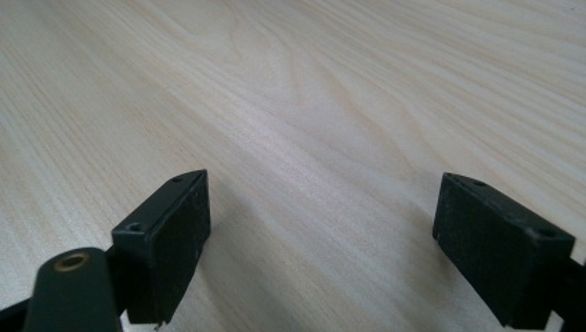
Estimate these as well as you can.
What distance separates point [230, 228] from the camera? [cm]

10.5

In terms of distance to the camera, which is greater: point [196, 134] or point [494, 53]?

point [494, 53]

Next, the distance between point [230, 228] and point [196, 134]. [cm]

4.3

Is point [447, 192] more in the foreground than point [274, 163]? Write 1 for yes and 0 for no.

1

